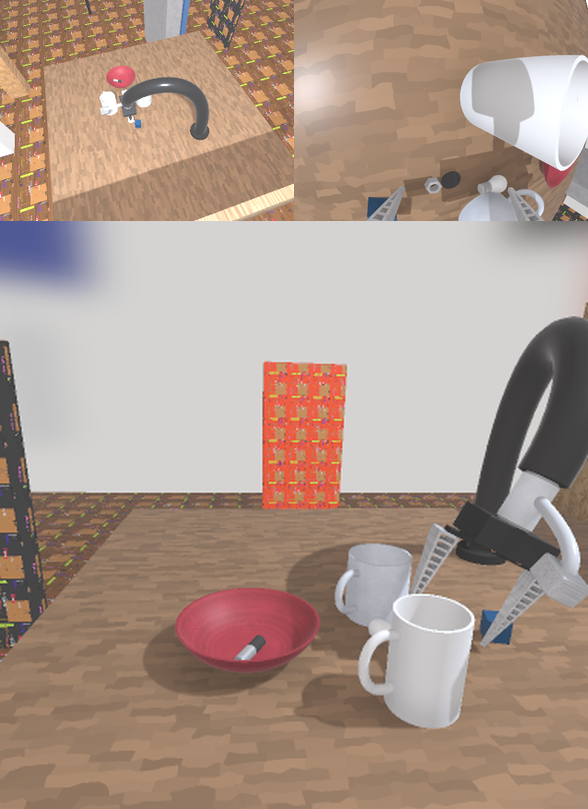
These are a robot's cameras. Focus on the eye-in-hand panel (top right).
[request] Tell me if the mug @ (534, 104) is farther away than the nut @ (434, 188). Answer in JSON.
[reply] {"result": false}
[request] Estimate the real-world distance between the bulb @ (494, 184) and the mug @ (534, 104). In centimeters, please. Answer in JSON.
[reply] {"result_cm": 13.9}
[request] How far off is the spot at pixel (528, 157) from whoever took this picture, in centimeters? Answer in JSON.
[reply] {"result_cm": 20.1}
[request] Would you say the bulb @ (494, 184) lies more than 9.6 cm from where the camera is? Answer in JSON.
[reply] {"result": true}
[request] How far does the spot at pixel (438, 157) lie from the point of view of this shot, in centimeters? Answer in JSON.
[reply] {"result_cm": 14.7}
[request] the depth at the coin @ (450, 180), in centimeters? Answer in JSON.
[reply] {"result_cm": 15.5}
